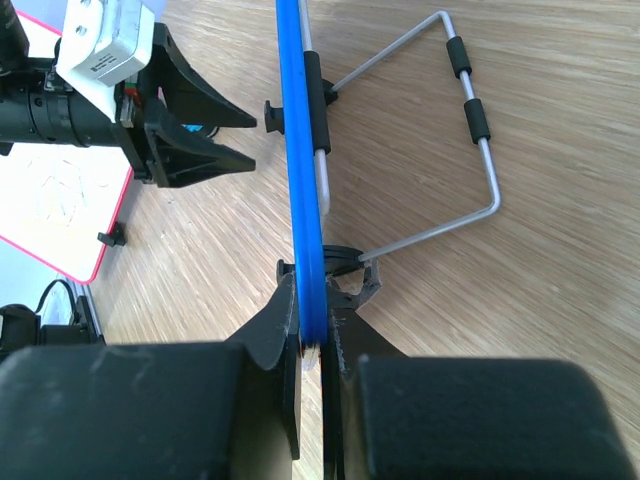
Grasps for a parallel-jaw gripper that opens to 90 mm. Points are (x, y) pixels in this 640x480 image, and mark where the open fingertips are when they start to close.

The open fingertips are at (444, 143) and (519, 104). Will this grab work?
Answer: Yes

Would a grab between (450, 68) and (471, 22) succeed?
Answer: No

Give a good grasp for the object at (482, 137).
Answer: [[444, 123], [509, 90]]

